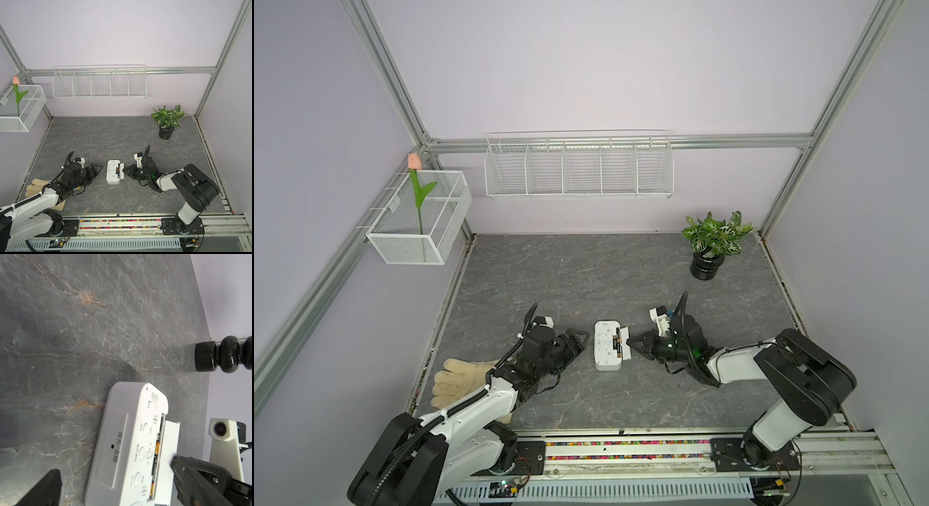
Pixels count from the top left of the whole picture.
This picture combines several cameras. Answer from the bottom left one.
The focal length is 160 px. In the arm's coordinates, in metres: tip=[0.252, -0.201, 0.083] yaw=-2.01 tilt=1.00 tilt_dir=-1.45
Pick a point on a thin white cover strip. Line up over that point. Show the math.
Thin white cover strip: pixel (167, 469)
Going straight down, the gripper lands at: (57, 452)
Gap right in the picture ≈ 0.112 m
Gap up in the picture ≈ -0.041 m
Picture right, in the arm's axes = (cos(yaw), sin(yaw)) = (cos(-2.01), sin(-2.01)) = (-0.425, -0.905)
Picture up, in the arm's axes = (-sin(yaw), cos(yaw)) = (0.905, -0.425)
Move = gap right × picture right + gap up × picture up = 0.112 × (-0.425, -0.905) + (-0.041) × (0.905, -0.425) = (-0.085, -0.084) m
New position = tip + move = (0.252, -0.201) + (-0.085, -0.084) = (0.167, -0.285) m
Distance to move = √((-0.085)² + (-0.084)²) = 0.120 m
Lined up before the move (within 0.02 m)? 0.120 ≥ 0.02, so no
